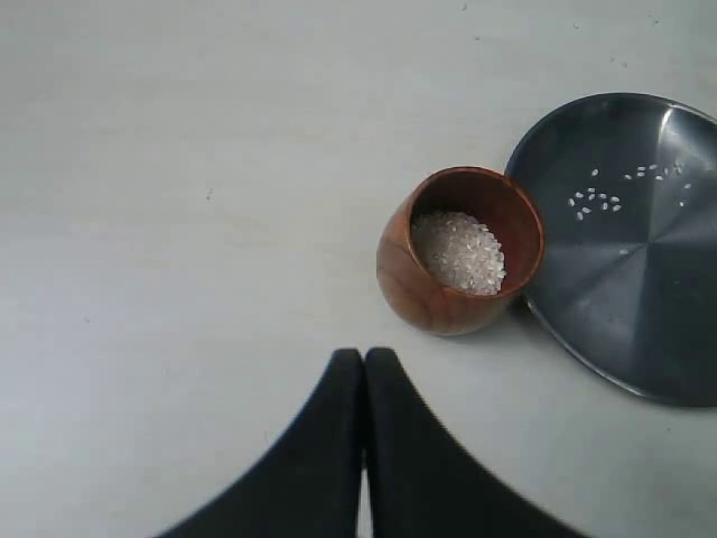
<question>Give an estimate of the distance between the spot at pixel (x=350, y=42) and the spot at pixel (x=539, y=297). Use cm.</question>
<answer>21.1 centimeters</answer>
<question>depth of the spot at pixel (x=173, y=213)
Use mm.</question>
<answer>317 millimeters</answer>
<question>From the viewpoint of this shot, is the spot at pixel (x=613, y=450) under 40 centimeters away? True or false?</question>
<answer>true</answer>
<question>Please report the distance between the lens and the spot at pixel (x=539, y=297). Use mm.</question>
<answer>321 millimeters</answer>
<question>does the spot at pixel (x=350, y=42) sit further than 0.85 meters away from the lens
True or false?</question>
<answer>false</answer>
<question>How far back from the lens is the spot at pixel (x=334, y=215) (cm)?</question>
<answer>33.1 centimeters</answer>
